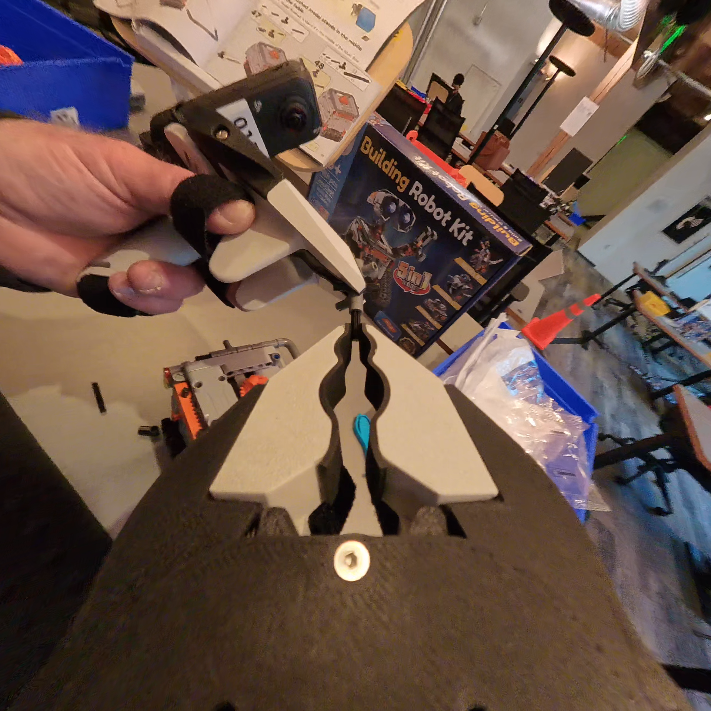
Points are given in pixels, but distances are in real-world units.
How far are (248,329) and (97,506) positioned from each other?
229 mm

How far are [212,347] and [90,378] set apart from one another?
112 millimetres

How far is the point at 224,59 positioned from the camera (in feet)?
1.186

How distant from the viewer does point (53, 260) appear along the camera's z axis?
0.519 ft

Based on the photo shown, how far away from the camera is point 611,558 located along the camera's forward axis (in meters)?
1.745

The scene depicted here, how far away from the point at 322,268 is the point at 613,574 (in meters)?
2.464

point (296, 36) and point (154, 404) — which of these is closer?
point (154, 404)

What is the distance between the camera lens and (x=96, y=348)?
0.295m

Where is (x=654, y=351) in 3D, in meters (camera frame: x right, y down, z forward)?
(4.508, -0.053, 4.502)

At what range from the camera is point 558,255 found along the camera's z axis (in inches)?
143.56

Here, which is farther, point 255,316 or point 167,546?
point 255,316

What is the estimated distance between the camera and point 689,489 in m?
2.684

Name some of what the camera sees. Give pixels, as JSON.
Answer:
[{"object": "thin black axle", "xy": [356, 317]}]

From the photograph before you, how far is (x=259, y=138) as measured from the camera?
0.700 feet

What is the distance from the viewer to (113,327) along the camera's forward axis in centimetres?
31.5

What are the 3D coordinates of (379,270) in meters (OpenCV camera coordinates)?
(0.036, -0.131, 0.461)

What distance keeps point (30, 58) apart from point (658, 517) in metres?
3.689

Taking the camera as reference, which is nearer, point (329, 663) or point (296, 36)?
point (329, 663)
